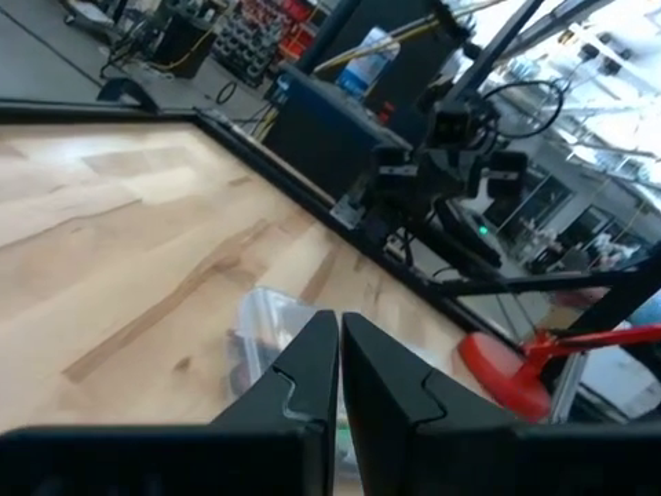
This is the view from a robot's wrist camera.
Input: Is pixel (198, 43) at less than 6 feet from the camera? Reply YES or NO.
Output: NO.
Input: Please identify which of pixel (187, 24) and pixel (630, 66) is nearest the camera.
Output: Pixel (187, 24).
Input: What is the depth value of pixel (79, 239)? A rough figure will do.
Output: 1 foot.
